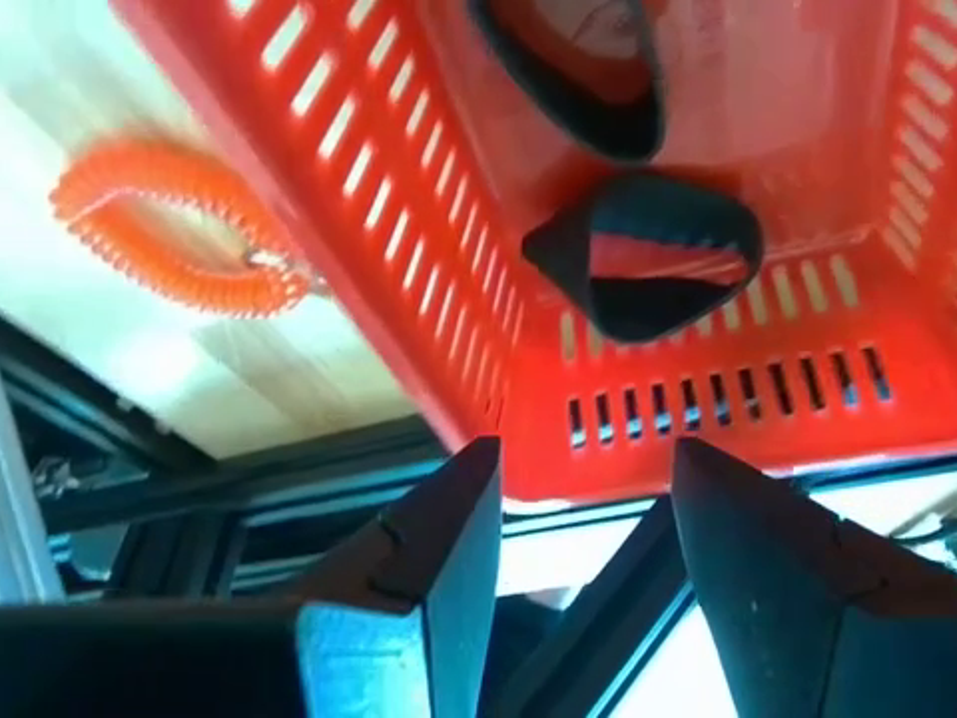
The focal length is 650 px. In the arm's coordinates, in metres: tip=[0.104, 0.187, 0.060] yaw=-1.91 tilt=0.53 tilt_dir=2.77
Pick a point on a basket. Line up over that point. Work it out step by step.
Basket: pixel (824, 294)
Where the gripper would land: (589, 247)
Offset right in the image ≈ 0.059 m
Offset up in the image ≈ -0.019 m
Image right, in the arm's axes = (cos(yaw), sin(yaw)) = (cos(-1.91), sin(-1.91)) = (-0.333, -0.943)
Image up, in the arm's axes = (-sin(yaw), cos(yaw)) = (0.943, -0.333)
Move = offset right × image right + offset up × image up = 0.059 × (-0.333, -0.943) + (-0.019) × (0.943, -0.333) = (-0.038, -0.049) m
Goal = tip + move = (0.104, 0.187) + (-0.038, -0.049) = (0.066, 0.138) m
Distance to move = √((-0.038)² + (-0.049)²) = 0.062 m
Lined up already (within 0.02 m)? 0.062 ≥ 0.02, so no
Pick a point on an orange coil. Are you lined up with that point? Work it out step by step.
Orange coil: pixel (170, 236)
Where the gripper would land: (589, 247)
Offset right in the image ≈ -0.105 m
Offset up in the image ≈ -0.010 m
Image right, in the arm's axes = (cos(yaw), sin(yaw)) = (cos(-1.91), sin(-1.91)) = (-0.333, -0.943)
Image up, in the arm's axes = (-sin(yaw), cos(yaw)) = (0.943, -0.333)
Move = offset right × image right + offset up × image up = -0.105 × (-0.333, -0.943) + (-0.010) × (0.943, -0.333) = (0.026, 0.102) m
Goal = tip + move = (0.104, 0.187) + (0.026, 0.102) = (0.130, 0.289) m
Distance to move = √(0.026² + 0.102²) = 0.105 m
Lined up (within 0.02 m)? 0.105 ≥ 0.02, so no
